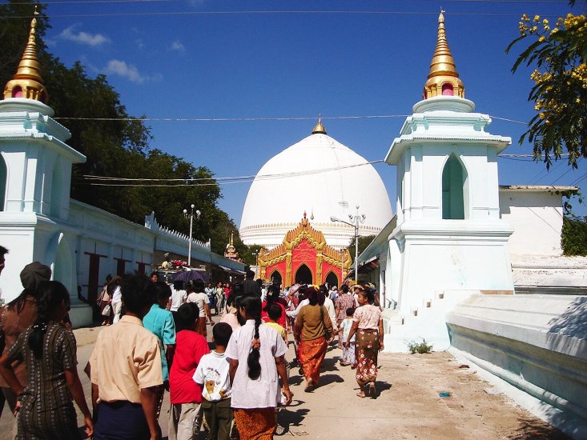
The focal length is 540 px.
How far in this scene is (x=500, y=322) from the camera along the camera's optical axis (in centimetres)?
811

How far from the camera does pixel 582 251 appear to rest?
591 inches

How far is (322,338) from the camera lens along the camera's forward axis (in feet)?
27.9

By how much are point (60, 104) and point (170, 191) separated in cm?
1392

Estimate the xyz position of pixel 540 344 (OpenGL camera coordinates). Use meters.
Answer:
(2.93, -1.48, -6.43)

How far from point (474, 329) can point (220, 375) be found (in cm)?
610

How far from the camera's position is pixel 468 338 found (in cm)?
1010

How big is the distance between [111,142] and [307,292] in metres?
18.7

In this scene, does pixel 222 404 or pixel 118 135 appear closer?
pixel 222 404

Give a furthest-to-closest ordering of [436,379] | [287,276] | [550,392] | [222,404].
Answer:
[287,276] > [436,379] > [550,392] > [222,404]

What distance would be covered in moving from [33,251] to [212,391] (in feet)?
34.1

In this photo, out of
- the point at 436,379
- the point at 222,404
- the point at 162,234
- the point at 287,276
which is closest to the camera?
the point at 222,404

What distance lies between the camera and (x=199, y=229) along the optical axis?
37.2 meters

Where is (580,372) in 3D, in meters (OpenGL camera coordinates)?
(2.93, -1.56, -5.52)

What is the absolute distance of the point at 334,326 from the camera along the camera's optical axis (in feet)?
31.0

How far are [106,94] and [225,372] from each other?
2163 cm

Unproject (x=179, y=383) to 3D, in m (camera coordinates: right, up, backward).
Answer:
(-1.01, -1.46, -4.82)

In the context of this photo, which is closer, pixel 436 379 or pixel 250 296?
pixel 250 296

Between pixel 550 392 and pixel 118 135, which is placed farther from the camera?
pixel 118 135

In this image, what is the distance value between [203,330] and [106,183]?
17.6m

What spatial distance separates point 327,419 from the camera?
6.58 metres

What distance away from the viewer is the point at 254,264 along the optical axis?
170 ft

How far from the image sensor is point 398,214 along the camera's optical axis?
14.7 metres
